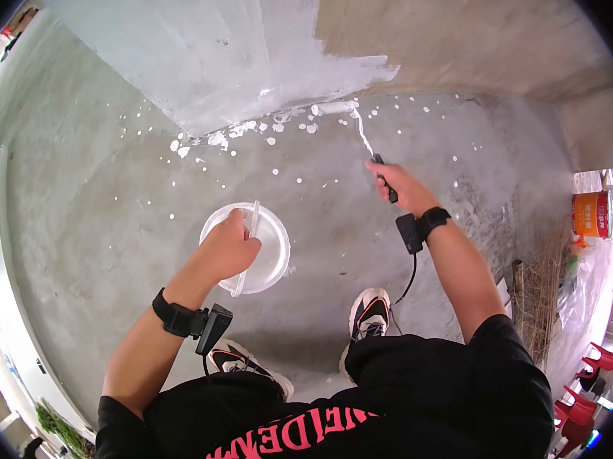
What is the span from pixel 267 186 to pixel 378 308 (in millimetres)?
415

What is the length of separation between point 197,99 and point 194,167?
0.740ft

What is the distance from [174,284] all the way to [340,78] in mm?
530

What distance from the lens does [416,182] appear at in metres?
0.419

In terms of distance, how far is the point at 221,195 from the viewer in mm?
562

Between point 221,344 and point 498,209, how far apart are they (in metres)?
0.995

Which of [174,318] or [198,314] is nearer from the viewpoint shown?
[174,318]

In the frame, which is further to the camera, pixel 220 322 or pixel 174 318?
pixel 220 322

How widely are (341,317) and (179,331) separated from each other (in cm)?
46.5

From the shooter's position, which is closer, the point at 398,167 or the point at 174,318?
the point at 174,318

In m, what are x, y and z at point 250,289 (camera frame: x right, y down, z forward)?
(-0.111, 0.120, 0.449)

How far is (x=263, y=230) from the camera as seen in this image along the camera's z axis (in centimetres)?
54.3

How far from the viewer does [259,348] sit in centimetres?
58.6

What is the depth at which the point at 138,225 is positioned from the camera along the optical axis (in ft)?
1.785

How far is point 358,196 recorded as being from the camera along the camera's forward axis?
59.0cm

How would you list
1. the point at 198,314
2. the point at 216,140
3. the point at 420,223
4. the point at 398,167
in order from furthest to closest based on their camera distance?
1. the point at 216,140
2. the point at 398,167
3. the point at 420,223
4. the point at 198,314

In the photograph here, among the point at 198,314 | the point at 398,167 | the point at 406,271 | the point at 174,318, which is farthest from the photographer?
the point at 406,271

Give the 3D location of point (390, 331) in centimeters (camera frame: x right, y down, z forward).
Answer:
(24.4, 29.4, 60.8)

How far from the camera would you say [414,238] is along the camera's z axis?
1.255 ft

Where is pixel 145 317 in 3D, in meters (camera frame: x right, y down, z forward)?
(-0.193, 0.106, 0.219)

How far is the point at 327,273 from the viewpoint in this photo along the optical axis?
1.944 ft

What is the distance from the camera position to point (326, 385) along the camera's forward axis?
61.8 centimetres

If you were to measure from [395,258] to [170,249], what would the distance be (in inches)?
23.81
